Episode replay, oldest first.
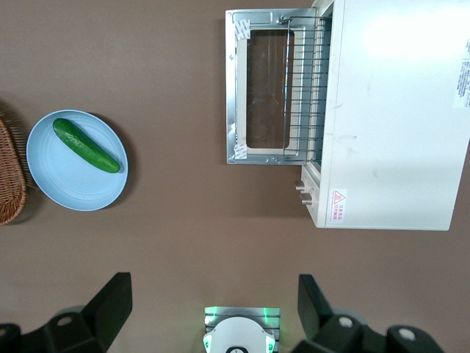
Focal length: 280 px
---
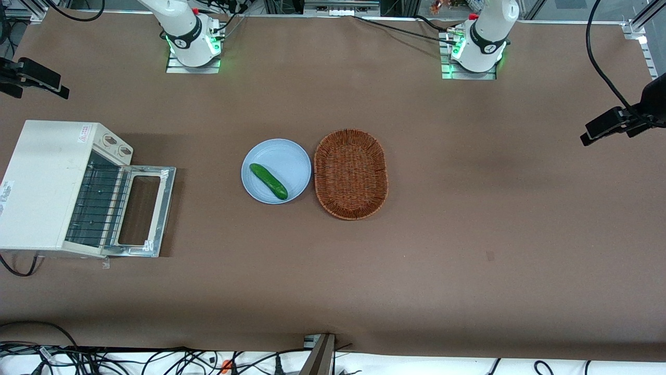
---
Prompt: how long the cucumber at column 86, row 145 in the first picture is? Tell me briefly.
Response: 16.2 cm, roughly.

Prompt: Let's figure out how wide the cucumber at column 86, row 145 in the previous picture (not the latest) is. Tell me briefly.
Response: About 4.2 cm, judging by the image.

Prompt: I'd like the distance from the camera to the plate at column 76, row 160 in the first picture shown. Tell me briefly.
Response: About 63.3 cm.

